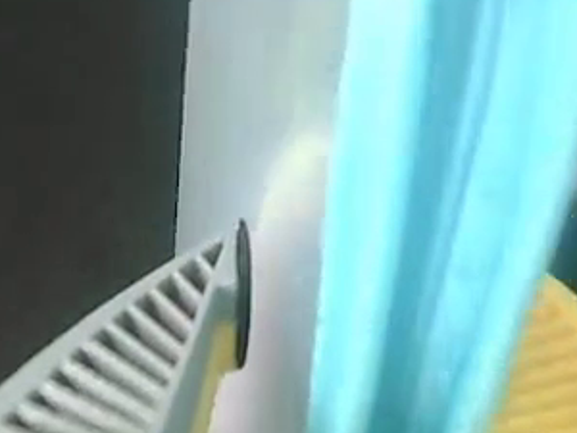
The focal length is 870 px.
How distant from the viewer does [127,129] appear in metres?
0.38

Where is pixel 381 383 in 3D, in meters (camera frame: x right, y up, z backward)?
(0.010, -0.018, -0.098)

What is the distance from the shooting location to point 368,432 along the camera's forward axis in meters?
0.10

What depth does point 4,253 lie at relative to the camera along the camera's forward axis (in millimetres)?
364

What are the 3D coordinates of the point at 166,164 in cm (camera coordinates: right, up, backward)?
(-5.0, 2.1, -35.9)

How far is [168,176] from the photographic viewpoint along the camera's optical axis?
355 mm

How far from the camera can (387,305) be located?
0.10 metres

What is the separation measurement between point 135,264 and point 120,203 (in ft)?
0.10

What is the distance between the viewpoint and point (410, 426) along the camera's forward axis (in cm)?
9.9

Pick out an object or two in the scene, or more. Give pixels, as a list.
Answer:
- pouch (281, 49)

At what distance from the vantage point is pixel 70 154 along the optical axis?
1.243 feet

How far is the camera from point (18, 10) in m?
0.44
